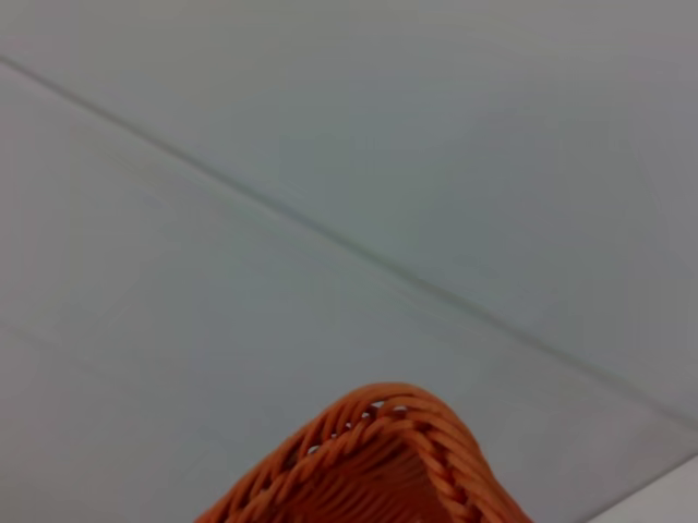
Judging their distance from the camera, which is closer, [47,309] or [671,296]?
[671,296]

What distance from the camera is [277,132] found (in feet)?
1.485

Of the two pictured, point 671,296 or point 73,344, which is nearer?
point 671,296

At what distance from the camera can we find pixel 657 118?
0.373m

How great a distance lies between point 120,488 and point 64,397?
126 mm

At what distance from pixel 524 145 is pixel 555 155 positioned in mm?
20

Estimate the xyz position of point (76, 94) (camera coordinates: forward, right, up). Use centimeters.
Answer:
(48.1, -20.2, 12.2)

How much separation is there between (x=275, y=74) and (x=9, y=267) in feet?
1.062

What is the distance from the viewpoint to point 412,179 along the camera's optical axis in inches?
17.46

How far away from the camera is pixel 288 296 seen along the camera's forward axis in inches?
20.66

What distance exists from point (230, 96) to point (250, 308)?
17.7cm

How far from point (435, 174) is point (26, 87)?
0.307 m

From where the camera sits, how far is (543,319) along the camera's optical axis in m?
0.477

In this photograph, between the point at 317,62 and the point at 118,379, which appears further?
the point at 118,379

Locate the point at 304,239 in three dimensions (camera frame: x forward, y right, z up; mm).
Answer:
(492, -39, 18)

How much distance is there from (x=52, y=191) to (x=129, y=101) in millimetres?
116

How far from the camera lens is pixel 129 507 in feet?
2.384

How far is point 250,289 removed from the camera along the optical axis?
0.530 m

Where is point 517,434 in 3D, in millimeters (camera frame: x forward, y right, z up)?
(549, 133, -142)

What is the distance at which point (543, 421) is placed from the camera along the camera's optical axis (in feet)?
1.757

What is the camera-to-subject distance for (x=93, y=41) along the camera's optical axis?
0.457m
